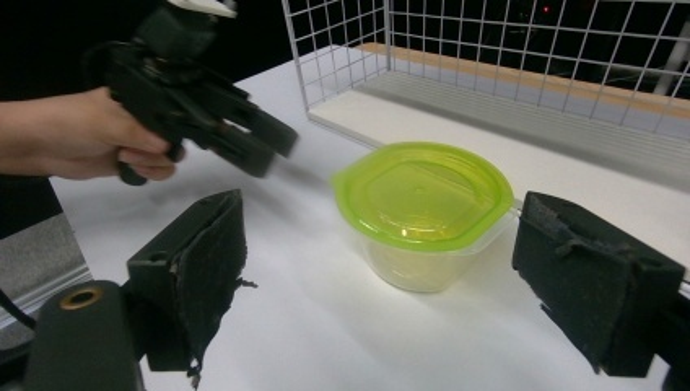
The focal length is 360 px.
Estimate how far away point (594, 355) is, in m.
0.069
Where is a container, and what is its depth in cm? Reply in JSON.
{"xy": [425, 199], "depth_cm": 22.3}
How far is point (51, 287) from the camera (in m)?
1.130
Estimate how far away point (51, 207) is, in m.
1.204
